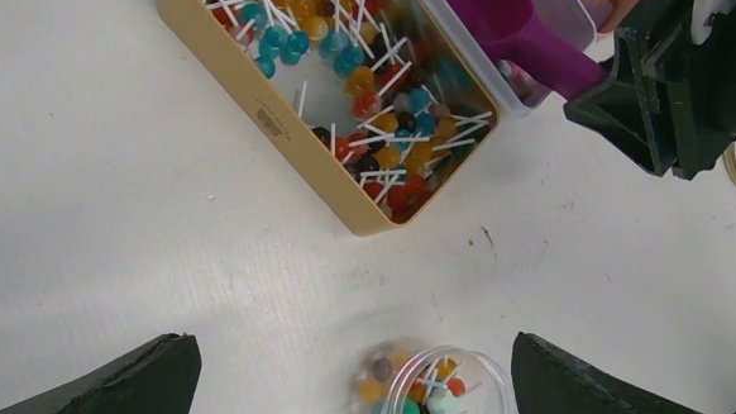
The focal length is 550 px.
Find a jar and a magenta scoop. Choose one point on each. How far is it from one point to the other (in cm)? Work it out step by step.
Jar: at (433, 407), depth ≈ 34.2 cm
Magenta scoop: at (492, 4), depth ≈ 35.5 cm
Offset across the image ≈ 26.1 cm
Depth offset = 35.5 - 34.2 = 1.3 cm
Straight-line distance = sqrt(offset across the image^2 + depth offset^2) = sqrt(26.1^2 + 1.3^2) = 26.1 cm
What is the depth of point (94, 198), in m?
0.297
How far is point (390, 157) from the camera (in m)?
0.349
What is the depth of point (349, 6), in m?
0.346
